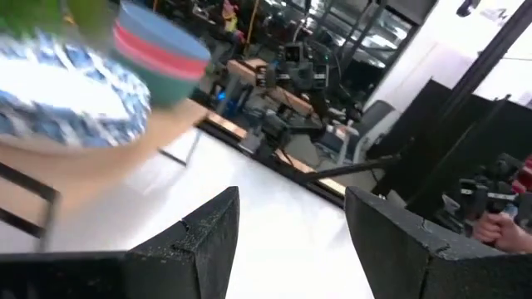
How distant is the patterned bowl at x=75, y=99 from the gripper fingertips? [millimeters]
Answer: about 239 mm
